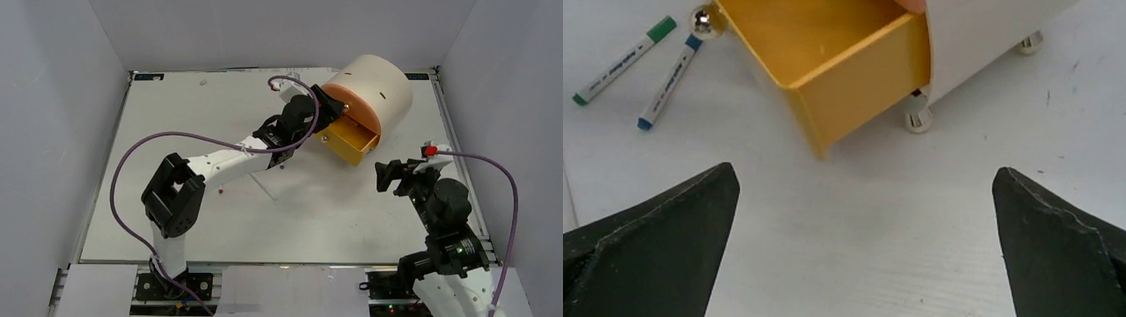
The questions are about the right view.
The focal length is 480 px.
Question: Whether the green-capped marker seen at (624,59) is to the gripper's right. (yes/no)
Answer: No.

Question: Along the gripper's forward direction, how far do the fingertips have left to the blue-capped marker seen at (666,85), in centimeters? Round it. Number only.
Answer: 23

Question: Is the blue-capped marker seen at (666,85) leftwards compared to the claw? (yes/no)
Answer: Yes.

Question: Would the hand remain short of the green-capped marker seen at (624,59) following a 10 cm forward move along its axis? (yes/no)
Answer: Yes.

